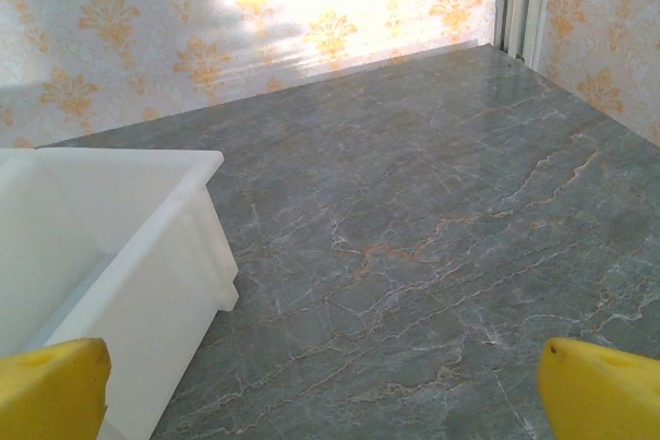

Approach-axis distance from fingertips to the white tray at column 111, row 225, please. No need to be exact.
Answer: 149 millimeters more.
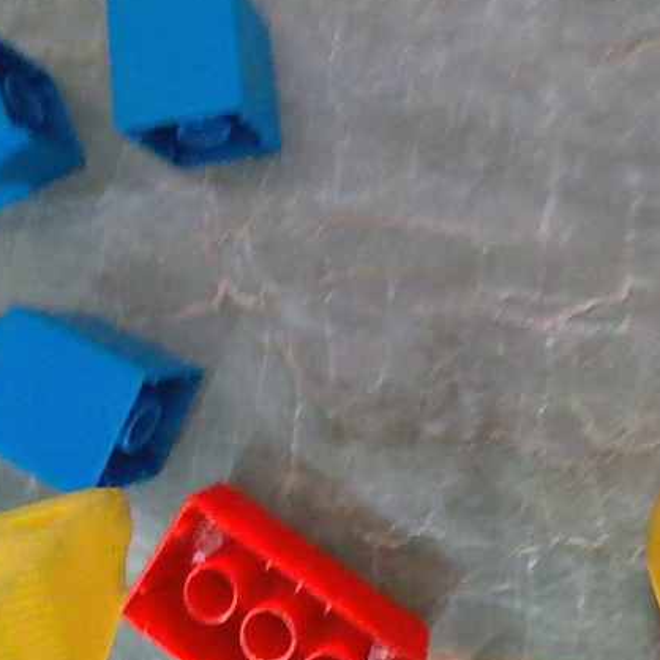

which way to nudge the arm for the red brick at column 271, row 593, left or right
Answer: That's left.
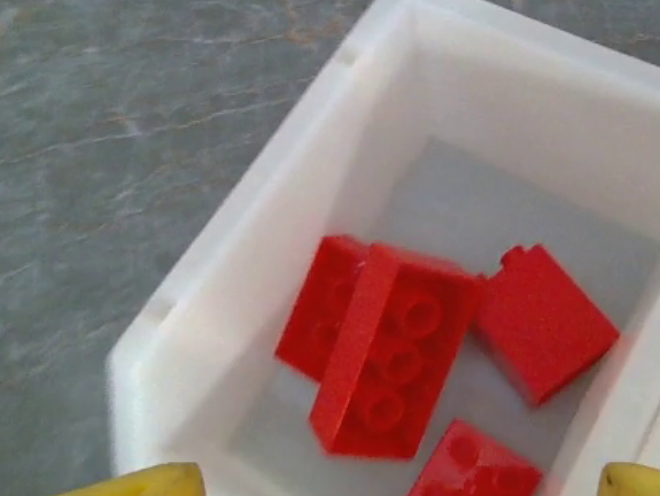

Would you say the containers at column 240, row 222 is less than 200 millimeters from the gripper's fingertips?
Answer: Yes
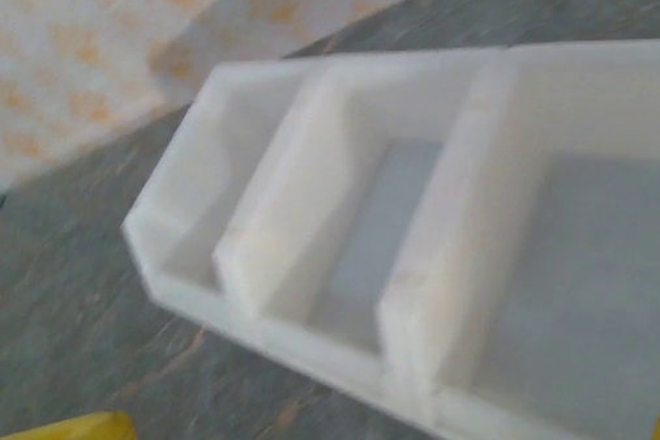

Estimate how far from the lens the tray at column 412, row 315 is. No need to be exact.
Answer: Looks like 208 millimeters.
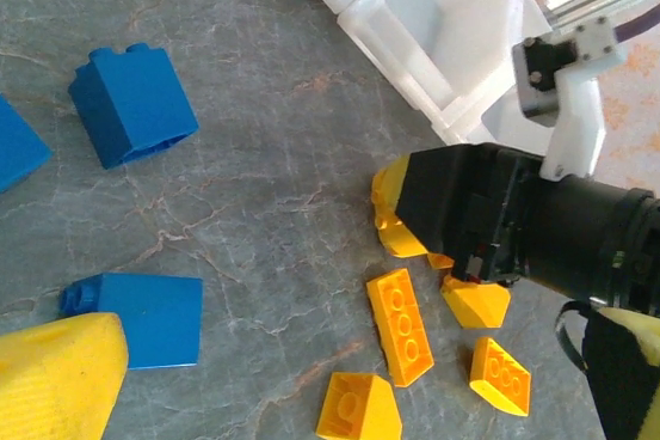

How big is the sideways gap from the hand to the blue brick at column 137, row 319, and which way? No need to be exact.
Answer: 75 millimeters to the left, roughly.
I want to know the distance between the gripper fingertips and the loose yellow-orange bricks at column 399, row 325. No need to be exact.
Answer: About 207 millimeters.
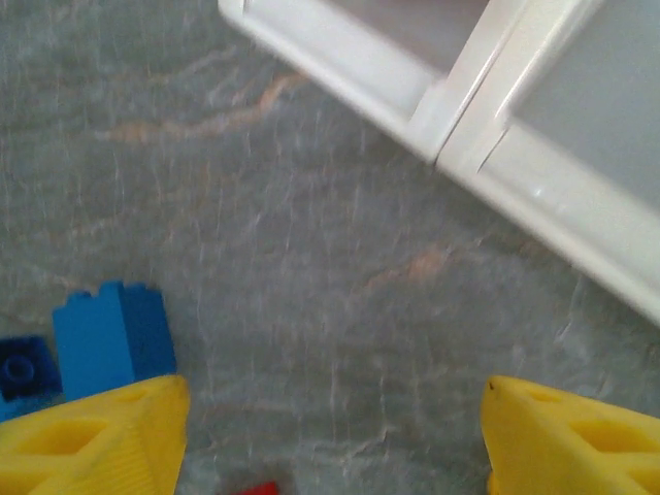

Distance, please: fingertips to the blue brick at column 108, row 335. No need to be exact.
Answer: 114 millimeters.
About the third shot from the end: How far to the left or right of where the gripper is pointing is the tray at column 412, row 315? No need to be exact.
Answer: About 8 millimeters to the right.
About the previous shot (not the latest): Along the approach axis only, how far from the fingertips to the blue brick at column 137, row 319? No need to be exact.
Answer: Something like 53 millimeters.
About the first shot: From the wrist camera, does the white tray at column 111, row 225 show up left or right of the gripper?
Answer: Left, I think.
